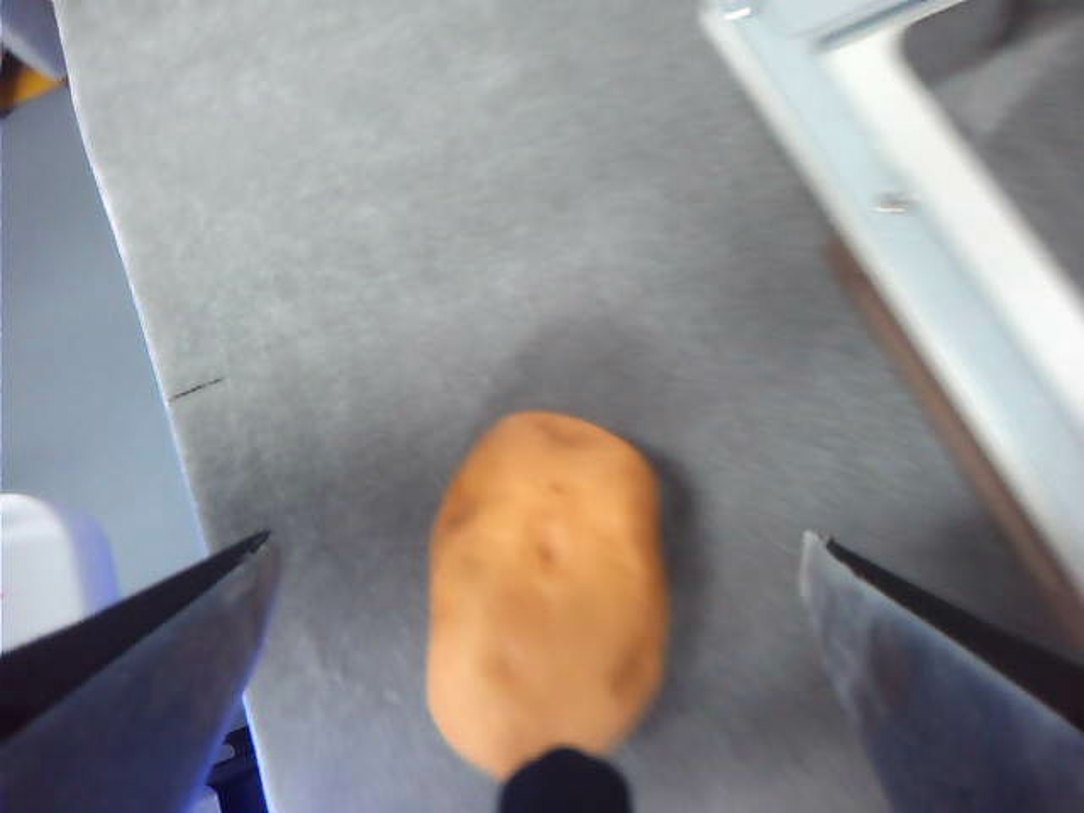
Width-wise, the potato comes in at 6 cm.
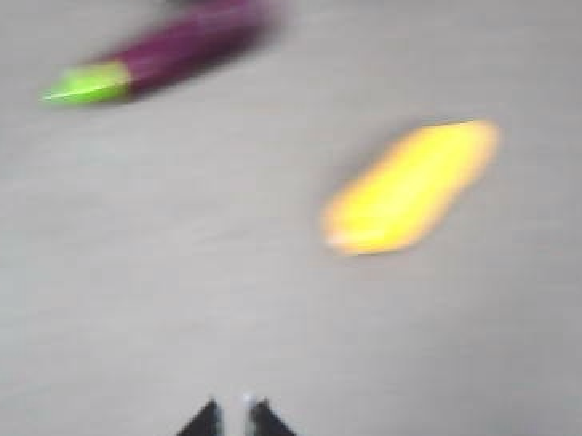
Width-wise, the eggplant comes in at 4 cm.
